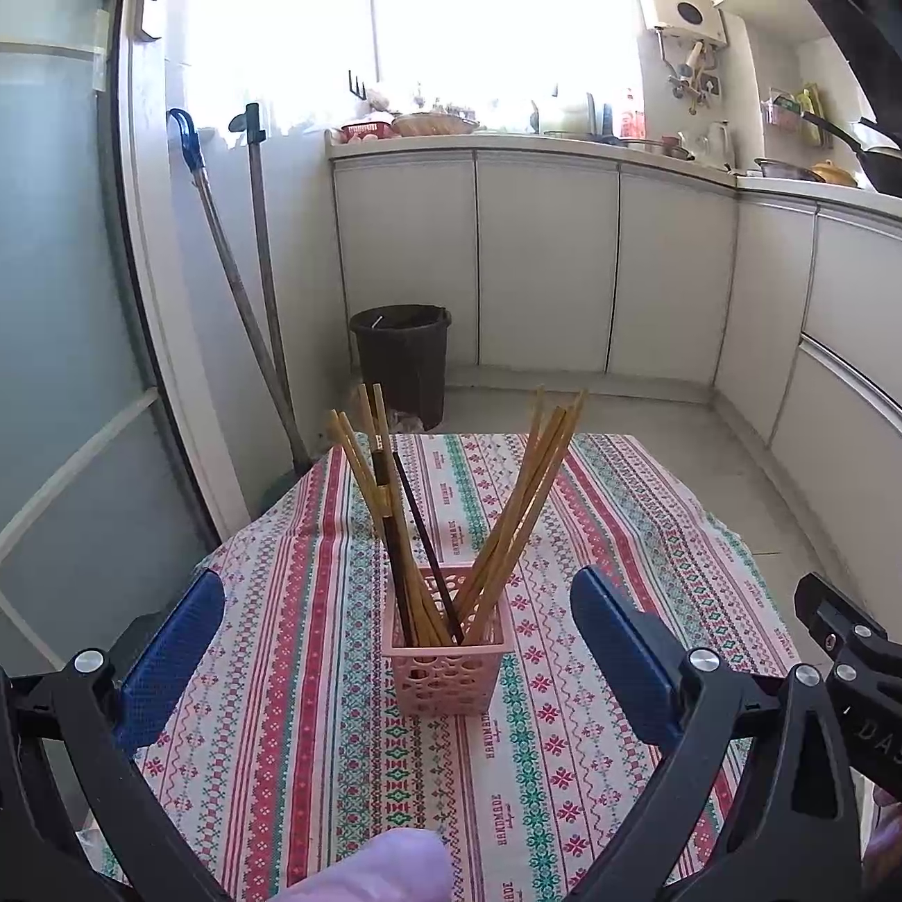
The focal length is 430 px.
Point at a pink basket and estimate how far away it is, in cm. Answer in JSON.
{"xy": [436, 681], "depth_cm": 24.4}
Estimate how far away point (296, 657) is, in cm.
33.0
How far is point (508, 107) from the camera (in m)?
1.217
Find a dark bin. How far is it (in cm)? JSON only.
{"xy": [401, 343], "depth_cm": 97.5}
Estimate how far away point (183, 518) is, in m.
0.435
